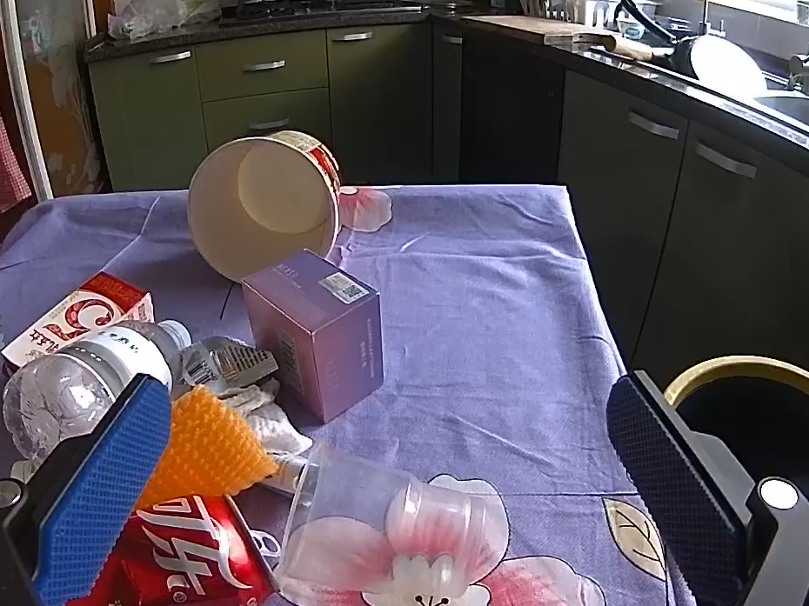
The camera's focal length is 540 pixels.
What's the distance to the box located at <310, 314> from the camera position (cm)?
It's 30.5 cm away.
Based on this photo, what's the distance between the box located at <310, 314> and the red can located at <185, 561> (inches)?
About 6.3 in.
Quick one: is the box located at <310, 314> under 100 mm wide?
Yes.
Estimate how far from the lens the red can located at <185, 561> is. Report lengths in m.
About 0.176 m from the camera.
